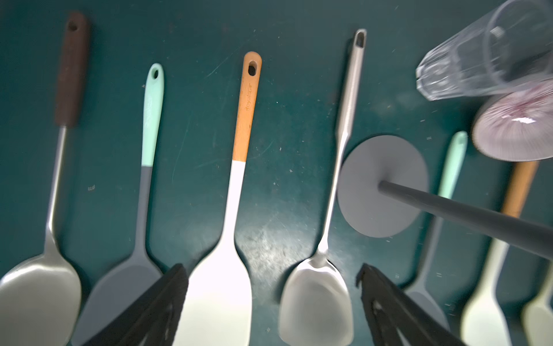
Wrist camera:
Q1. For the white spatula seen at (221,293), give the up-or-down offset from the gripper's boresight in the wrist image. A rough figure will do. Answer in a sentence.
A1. In the eye-in-hand camera, the up/down gap between the gripper's aim and the white spatula seen at (221,293) is 17 centimetres down.

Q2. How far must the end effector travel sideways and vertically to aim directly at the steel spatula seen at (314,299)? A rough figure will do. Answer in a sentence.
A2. Getting the TCP in line with the steel spatula seen at (314,299) takes 6 centimetres to the right and 20 centimetres down.

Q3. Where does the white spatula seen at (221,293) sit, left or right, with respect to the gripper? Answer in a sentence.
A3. From the hand's current position, the white spatula seen at (221,293) is to the left.

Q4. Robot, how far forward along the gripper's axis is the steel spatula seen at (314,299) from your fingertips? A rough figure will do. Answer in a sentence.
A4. Only counting the approach direction, the steel spatula seen at (314,299) is forward of the fingertip plane by 11 centimetres.

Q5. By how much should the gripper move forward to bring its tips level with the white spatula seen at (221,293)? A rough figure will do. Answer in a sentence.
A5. The approach-axis offset between the TCP and the white spatula seen at (221,293) is 10 centimetres.

